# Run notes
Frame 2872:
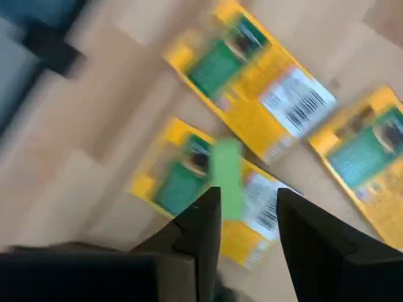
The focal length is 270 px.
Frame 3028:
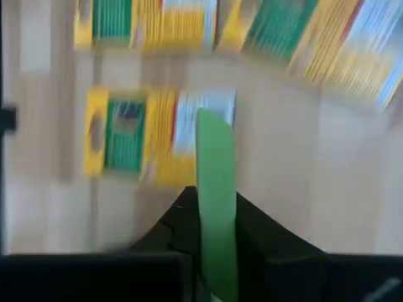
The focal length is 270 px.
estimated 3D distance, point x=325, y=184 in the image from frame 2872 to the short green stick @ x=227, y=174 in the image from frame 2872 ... 3.1 in
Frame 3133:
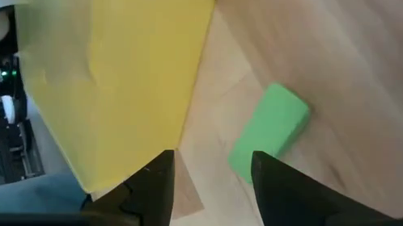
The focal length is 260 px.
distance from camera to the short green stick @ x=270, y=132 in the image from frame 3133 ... 5.0 in
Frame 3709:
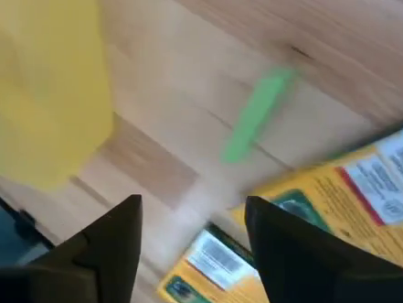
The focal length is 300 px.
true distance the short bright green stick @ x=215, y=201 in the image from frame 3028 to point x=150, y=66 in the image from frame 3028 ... 6.3 in
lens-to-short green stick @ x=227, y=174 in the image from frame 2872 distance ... 8.0 in
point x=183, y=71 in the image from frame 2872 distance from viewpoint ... 8.6 in
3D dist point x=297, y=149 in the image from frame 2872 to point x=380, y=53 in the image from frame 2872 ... 3.8 in
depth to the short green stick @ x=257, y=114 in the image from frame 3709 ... 6.8 in
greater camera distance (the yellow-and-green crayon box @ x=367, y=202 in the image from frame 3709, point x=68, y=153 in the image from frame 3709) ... point x=68, y=153 in the image from frame 3709
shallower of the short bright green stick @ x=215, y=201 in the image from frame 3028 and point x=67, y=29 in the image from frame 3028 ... the short bright green stick @ x=215, y=201 in the image from frame 3028
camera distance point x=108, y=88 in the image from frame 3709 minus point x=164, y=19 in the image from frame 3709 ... 1.5 in
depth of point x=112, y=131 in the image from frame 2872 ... 9.1 in
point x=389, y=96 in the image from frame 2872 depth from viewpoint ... 7.4 in
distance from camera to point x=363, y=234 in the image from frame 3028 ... 7.6 in
